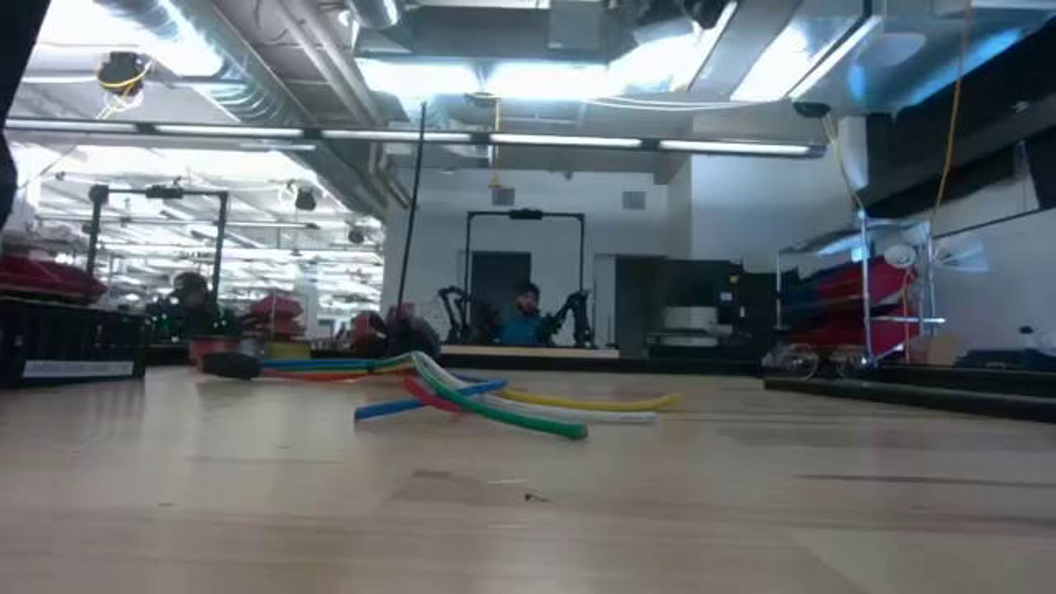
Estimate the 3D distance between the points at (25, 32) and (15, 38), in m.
0.009
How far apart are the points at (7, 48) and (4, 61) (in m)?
0.010
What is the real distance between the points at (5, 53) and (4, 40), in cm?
0.9
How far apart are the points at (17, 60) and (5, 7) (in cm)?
3.4
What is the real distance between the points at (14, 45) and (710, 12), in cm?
59.6
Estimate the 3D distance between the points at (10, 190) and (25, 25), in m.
0.120
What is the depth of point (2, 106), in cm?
39.0
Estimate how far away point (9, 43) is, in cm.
38.3
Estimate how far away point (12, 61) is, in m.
0.388
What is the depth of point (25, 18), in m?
0.388
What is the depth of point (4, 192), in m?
0.394
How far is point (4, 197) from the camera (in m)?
0.394
